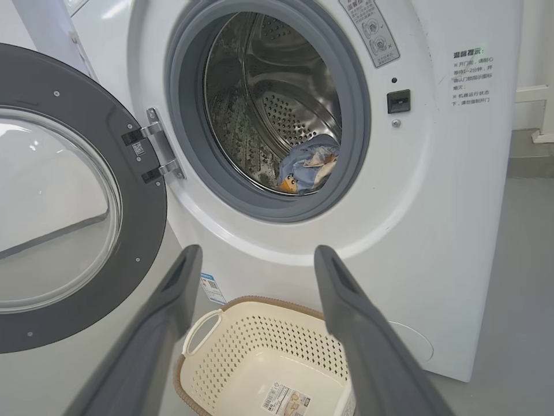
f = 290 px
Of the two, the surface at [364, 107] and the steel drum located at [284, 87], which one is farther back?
The steel drum located at [284, 87].
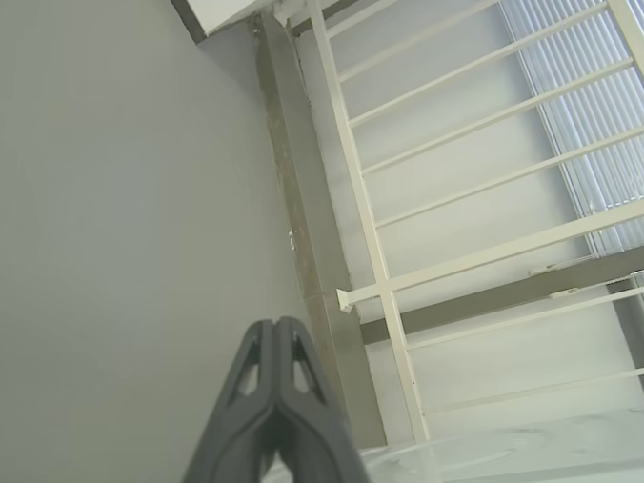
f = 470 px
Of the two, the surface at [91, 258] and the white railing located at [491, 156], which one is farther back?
The white railing located at [491, 156].
